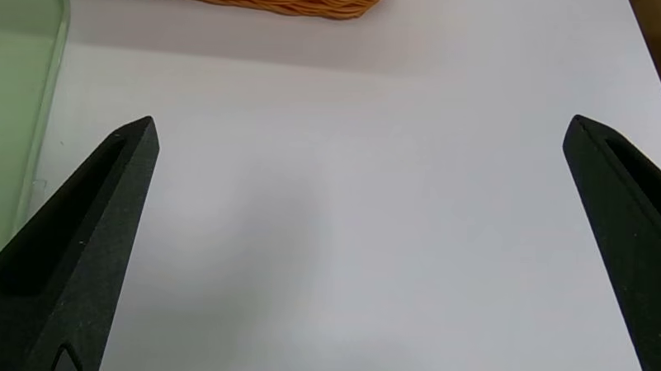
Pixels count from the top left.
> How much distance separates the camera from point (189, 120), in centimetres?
Its depth is about 29.3 centimetres.
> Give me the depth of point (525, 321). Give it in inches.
I'd say 11.3 inches.
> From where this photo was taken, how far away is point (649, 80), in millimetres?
Maybe 398 millimetres.
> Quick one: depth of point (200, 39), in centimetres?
Roughly 32.0 centimetres.
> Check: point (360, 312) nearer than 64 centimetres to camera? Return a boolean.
true
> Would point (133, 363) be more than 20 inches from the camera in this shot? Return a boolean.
false
